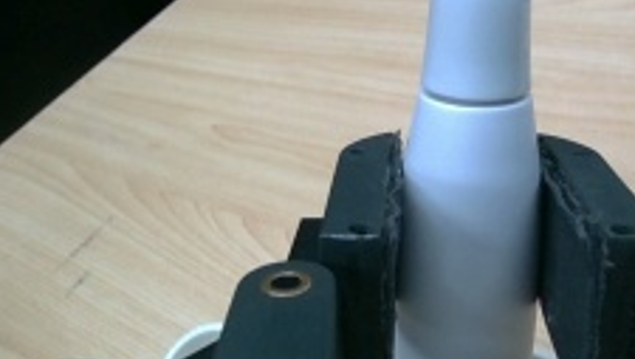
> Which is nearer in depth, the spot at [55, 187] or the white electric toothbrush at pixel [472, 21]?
white electric toothbrush at pixel [472, 21]
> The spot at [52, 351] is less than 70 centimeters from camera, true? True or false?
True
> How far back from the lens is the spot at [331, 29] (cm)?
43.4
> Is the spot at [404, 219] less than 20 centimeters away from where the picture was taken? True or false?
True
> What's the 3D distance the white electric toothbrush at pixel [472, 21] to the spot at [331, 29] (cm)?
36.2
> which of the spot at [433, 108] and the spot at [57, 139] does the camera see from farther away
spot at [57, 139]
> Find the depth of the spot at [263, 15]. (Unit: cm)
47.8
